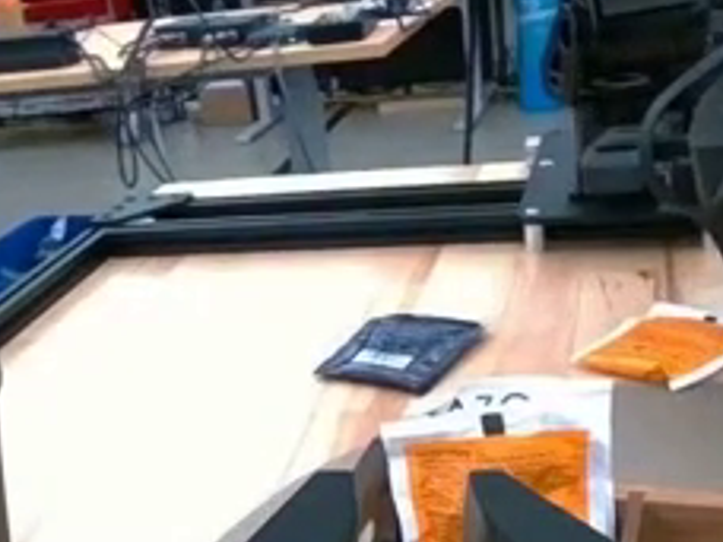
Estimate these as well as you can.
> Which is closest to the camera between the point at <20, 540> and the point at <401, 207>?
the point at <20, 540>
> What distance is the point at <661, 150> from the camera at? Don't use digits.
five hundred twenty millimetres
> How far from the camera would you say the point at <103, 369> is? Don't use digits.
five hundred sixty-eight millimetres
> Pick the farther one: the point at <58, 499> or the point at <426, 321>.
the point at <426, 321>
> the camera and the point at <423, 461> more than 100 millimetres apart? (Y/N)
Y
